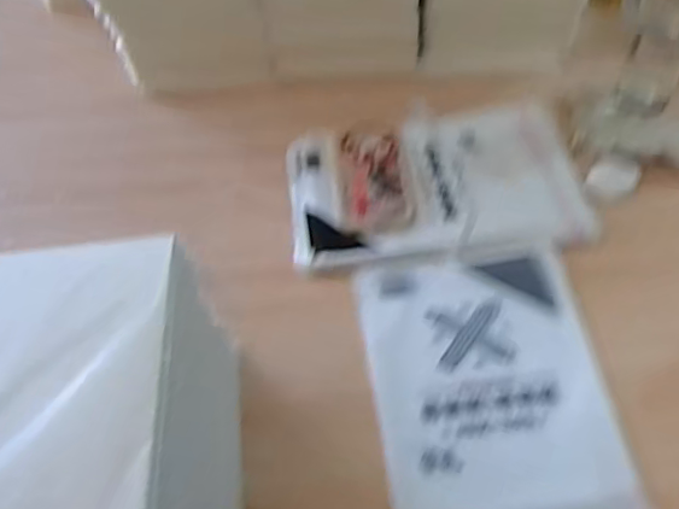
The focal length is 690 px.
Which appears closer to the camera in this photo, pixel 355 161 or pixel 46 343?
pixel 46 343

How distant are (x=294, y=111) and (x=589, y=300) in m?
0.523

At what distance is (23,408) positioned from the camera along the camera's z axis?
1.332 feet

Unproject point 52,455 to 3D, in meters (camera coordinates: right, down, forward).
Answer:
(-0.162, 0.114, 0.384)

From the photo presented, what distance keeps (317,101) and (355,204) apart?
303 millimetres

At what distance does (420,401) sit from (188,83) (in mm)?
514

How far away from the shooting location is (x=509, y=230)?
2.460ft

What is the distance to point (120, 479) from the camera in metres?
0.369

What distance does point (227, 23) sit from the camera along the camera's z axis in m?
0.887

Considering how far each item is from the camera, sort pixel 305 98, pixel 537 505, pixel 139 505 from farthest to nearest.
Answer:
pixel 305 98 → pixel 537 505 → pixel 139 505

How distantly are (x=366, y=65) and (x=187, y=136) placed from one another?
0.319 meters

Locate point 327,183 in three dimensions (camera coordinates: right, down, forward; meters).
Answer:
(-0.014, -0.084, 0.824)

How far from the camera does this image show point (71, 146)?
0.842m

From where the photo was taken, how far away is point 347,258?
75.4 centimetres

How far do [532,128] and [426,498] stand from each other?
18.58 inches

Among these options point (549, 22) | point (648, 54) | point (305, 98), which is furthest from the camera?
point (305, 98)

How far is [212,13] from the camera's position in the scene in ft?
2.886

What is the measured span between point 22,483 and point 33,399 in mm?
54

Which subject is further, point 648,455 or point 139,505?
point 648,455

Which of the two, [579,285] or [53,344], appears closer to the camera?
[53,344]

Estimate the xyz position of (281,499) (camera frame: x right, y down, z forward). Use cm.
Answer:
(-4.9, 20.8, 57.8)

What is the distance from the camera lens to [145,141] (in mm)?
875

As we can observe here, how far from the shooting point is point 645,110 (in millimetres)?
894
